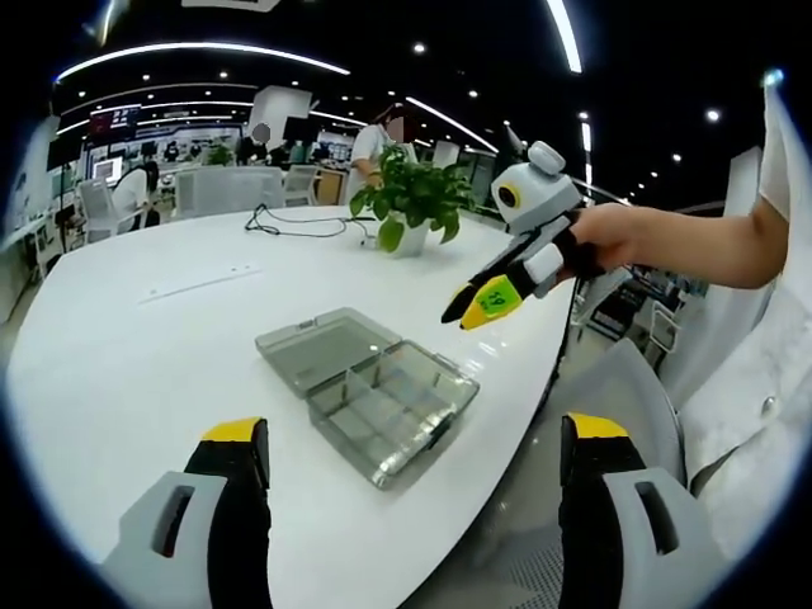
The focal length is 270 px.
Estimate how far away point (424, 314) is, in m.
0.508
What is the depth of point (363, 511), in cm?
17.7
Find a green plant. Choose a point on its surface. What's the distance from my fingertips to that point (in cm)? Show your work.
Where the fingertips would meet: pixel (419, 428), depth ≈ 11.6 cm
Green plant: pixel (421, 190), depth ≈ 65.8 cm
Ahead = object depth − fingertip depth = 65.8 − 11.6 = 54.2 cm
Right of the fingertips ≈ 2.2 cm
Down from the fingertips ≈ -35.2 cm
Total distance = √(ahead² + right² + down²) = √(54.2² + 2.2² + (-35.2)²) = 64.7 cm
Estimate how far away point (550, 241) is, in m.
0.195
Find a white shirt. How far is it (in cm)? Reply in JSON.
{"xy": [373, 138], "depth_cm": 142.4}
